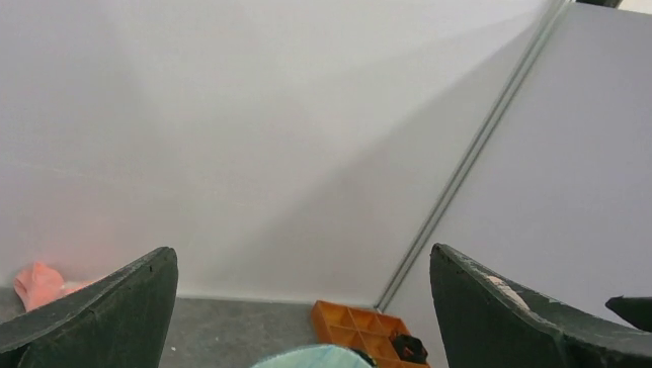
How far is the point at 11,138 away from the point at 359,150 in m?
0.67

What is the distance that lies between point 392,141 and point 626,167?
1.540 ft

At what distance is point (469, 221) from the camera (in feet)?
3.73

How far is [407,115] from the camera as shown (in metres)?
1.03

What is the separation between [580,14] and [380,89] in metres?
0.50

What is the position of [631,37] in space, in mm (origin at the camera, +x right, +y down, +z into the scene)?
(625, -299, 929)

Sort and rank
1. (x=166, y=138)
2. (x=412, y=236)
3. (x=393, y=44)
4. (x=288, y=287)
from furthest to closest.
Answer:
(x=412, y=236)
(x=288, y=287)
(x=393, y=44)
(x=166, y=138)

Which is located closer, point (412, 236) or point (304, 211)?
point (304, 211)

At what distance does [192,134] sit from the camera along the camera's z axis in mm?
813

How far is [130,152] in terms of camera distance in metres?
0.77

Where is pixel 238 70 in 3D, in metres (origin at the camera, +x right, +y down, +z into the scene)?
(-0.160, -0.207, 0.797)

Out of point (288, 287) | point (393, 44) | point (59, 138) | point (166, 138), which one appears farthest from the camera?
point (288, 287)

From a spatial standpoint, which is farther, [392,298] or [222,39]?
[392,298]

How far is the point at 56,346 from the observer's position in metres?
0.07

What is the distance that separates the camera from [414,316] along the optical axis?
1210mm

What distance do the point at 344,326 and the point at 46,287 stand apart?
0.67 m

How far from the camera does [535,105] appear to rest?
3.497ft

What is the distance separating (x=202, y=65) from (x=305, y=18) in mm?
206

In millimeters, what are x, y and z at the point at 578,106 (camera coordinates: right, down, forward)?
(551, -169, 982)

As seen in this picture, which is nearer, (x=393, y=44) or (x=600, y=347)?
(x=600, y=347)

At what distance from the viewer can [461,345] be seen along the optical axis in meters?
0.12

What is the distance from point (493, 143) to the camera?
1134mm

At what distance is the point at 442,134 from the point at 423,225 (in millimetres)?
272
